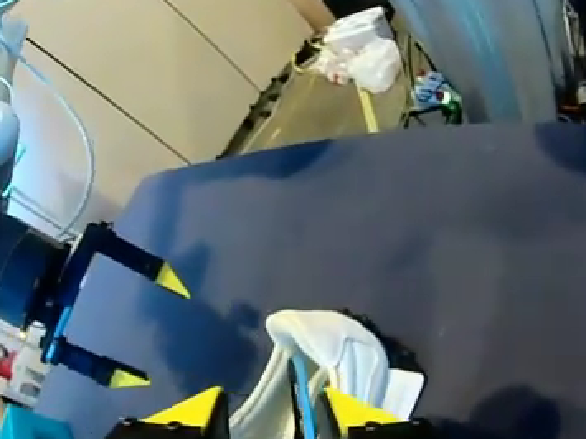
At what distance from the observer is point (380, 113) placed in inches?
69.12

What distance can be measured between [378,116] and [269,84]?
1.198 metres

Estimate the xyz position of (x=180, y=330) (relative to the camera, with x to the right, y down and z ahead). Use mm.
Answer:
(-157, 155, 454)

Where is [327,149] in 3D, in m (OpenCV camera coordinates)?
(0.048, -0.097, 0.474)

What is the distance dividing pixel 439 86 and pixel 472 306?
37.25 inches

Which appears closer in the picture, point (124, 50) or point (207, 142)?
point (124, 50)

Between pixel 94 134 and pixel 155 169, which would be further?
pixel 155 169

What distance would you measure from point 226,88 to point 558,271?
8.176 ft

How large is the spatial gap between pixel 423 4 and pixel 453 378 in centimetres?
61.0

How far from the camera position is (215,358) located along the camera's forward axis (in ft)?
1.254

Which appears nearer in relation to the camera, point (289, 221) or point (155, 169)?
point (289, 221)

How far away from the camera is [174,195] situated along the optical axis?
29.06 inches

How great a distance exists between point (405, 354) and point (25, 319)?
294mm

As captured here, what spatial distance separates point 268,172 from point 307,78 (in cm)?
222.4

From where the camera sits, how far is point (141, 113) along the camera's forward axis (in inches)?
78.19

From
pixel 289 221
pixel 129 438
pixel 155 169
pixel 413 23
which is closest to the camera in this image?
pixel 129 438

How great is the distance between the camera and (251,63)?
248.9 centimetres

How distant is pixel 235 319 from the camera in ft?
1.311

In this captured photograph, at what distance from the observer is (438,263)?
284 mm

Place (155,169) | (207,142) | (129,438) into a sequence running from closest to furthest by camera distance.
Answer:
(129,438) < (155,169) < (207,142)

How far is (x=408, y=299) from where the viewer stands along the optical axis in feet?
0.929

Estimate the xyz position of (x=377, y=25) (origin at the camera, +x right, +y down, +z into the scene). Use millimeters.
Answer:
(535, -1230, 1914)

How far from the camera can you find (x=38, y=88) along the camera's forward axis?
4.969ft
